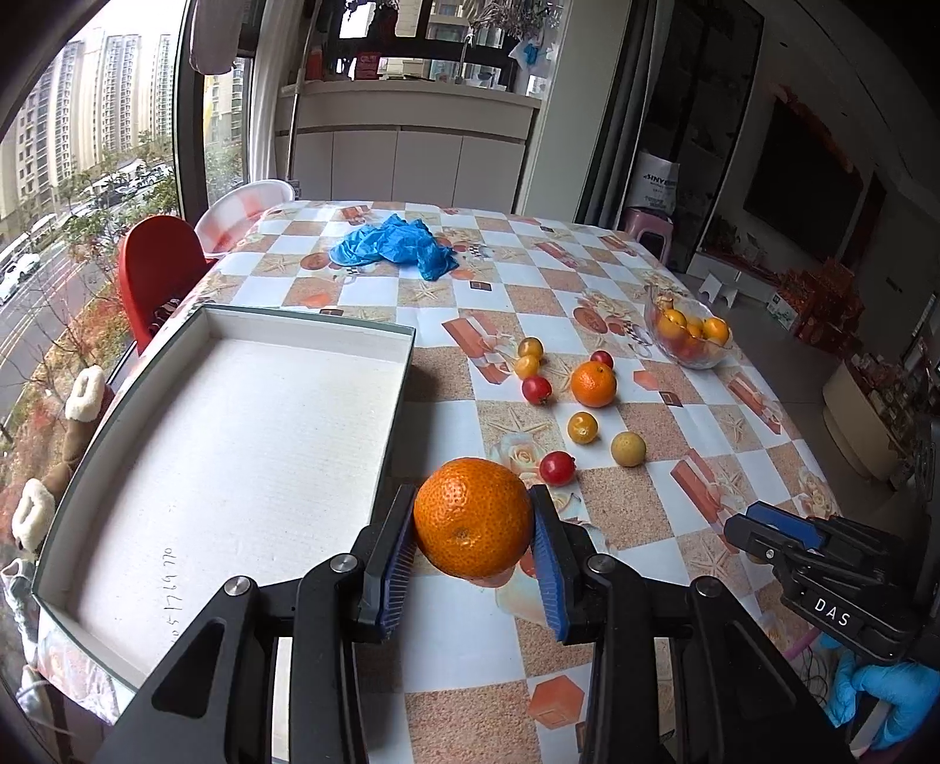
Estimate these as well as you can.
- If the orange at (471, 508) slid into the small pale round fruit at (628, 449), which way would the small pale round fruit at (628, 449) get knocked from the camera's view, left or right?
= right
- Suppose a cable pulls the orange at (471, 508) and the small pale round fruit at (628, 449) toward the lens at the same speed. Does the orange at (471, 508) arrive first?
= yes
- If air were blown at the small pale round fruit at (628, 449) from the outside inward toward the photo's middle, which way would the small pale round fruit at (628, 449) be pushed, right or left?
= left
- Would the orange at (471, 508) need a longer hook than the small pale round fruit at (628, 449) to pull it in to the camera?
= no
